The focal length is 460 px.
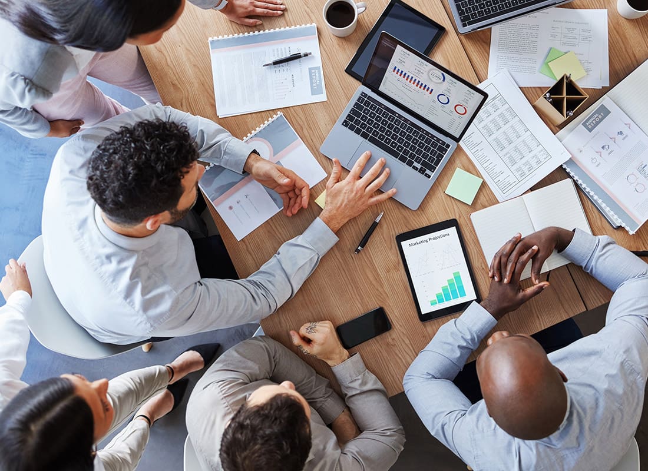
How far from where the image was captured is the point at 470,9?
4.61 ft

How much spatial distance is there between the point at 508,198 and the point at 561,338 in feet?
2.03

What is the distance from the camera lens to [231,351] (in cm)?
142

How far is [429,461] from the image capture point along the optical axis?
2.05 metres

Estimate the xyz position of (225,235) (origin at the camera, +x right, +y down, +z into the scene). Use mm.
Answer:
(-300, 1, 1404)

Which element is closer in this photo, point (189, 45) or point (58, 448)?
point (58, 448)

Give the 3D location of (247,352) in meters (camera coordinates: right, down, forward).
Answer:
(-0.23, 0.35, 1.39)

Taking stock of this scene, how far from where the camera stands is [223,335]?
218cm

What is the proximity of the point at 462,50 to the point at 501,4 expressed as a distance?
0.17 m

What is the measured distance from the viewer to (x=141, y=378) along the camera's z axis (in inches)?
65.4

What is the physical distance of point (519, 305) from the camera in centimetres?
131

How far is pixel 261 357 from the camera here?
1379 millimetres

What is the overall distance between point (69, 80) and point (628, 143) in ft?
5.44

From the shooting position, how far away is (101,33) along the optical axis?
1.07 m

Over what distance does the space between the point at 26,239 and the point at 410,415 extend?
79.1 inches

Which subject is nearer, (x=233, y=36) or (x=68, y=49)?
(x=68, y=49)

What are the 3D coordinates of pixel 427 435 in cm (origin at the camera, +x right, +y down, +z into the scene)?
(46, 90, 206)

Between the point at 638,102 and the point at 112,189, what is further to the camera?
the point at 638,102

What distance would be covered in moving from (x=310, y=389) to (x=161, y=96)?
102 centimetres

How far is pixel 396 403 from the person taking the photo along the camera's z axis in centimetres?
207

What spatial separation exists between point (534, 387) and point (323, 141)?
88cm
